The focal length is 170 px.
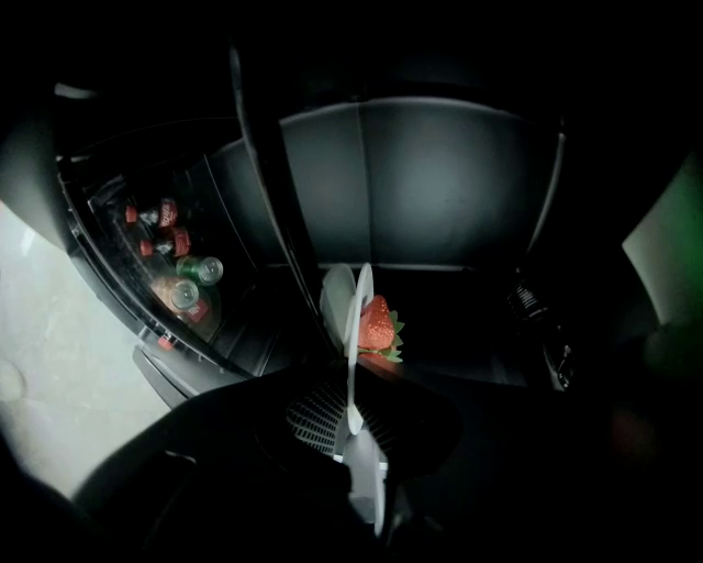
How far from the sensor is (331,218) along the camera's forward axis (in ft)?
1.000

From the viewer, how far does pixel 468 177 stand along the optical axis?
211 mm

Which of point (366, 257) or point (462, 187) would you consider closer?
point (462, 187)

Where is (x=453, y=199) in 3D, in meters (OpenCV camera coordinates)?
(0.175, -0.137, 0.242)

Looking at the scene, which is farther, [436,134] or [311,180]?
[311,180]

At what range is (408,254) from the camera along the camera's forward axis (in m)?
0.332

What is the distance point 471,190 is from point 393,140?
0.502 feet

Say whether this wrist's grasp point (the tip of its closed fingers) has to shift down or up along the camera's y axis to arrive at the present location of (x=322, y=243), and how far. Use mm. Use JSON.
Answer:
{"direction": "up", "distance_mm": 130}

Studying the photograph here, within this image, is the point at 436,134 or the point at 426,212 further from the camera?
the point at 426,212

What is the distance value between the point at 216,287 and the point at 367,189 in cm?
35.4

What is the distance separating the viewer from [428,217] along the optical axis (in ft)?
0.892

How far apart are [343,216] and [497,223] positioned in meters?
0.298

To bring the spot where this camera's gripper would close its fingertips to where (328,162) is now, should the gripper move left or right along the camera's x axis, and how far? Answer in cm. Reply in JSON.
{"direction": "left", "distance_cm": 4.4}

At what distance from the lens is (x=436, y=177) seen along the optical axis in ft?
0.736

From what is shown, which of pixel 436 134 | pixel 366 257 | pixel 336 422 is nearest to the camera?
pixel 336 422

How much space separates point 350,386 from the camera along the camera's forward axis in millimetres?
98

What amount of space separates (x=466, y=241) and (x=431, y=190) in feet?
0.422

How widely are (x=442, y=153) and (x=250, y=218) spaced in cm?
38.1

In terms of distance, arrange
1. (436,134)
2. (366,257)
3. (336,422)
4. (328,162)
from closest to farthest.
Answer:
1. (336,422)
2. (436,134)
3. (328,162)
4. (366,257)

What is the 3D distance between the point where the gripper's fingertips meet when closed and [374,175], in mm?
259

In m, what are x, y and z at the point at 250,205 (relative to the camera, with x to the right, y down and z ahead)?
(-0.209, -0.155, 0.298)

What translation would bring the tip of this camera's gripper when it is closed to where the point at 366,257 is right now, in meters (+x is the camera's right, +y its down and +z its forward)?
(0.025, -0.100, 0.245)

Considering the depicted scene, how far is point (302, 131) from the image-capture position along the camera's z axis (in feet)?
0.673

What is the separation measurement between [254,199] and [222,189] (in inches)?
3.34

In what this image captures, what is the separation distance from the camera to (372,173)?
0.239 metres

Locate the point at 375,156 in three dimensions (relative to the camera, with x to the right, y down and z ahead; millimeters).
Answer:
(37, -190, 221)

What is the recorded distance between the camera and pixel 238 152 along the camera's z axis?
8.86 inches
